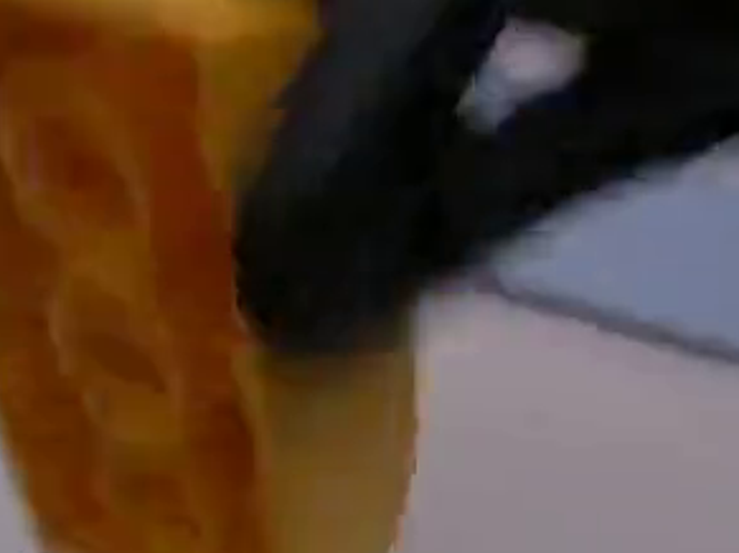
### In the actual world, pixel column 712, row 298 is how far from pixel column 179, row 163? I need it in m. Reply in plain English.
Straight-line distance, pixel column 712, row 298 to pixel column 179, row 163: 0.546 m.

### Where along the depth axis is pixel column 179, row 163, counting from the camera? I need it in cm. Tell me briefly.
The depth of pixel column 179, row 163 is 6.3 cm.

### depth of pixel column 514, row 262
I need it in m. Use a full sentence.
Relative to the camera, pixel column 514, row 262 sits at a depth of 0.578 m.

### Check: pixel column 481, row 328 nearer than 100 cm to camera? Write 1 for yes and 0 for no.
1

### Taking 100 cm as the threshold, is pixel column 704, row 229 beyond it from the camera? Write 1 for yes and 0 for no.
0

